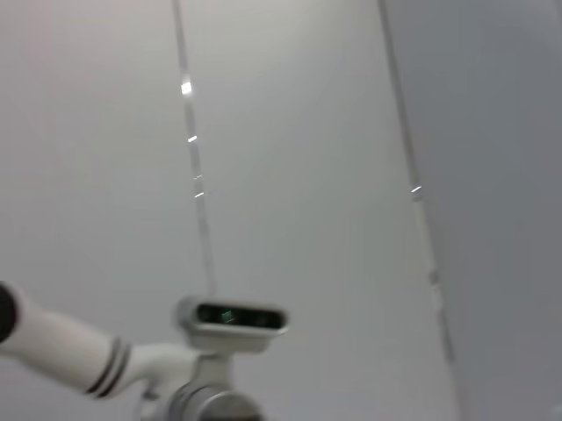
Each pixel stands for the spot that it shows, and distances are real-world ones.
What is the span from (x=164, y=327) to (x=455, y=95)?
58.0 centimetres

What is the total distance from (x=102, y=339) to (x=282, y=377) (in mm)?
432

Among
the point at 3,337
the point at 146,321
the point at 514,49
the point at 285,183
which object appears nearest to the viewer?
the point at 3,337

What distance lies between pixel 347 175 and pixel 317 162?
0.198 feet

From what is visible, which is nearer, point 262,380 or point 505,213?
point 505,213

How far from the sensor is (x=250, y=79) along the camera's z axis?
94.5 cm

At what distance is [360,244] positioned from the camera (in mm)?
944

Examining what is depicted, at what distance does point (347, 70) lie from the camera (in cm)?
100.4

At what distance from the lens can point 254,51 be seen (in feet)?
3.143

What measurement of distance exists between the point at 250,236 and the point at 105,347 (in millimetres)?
426

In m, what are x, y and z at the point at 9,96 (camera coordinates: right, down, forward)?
(-0.422, -0.177, 0.817)

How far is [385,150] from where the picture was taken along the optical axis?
3.259 feet

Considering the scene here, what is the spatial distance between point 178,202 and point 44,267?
0.219 meters

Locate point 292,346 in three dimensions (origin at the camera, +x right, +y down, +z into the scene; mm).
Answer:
(10, 223, 878)

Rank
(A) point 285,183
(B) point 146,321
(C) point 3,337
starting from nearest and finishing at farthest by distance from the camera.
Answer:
1. (C) point 3,337
2. (B) point 146,321
3. (A) point 285,183

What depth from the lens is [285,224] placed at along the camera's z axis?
0.914 metres

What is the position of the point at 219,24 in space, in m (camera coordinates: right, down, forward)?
(-0.118, -0.332, 0.948)

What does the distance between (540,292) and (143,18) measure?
74.7 centimetres

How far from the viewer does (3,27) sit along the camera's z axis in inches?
32.87

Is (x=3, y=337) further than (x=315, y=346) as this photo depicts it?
No

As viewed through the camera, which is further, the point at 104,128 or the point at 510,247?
the point at 104,128

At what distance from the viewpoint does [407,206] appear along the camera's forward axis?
98.2 cm

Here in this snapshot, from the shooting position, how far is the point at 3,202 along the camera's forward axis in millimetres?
790
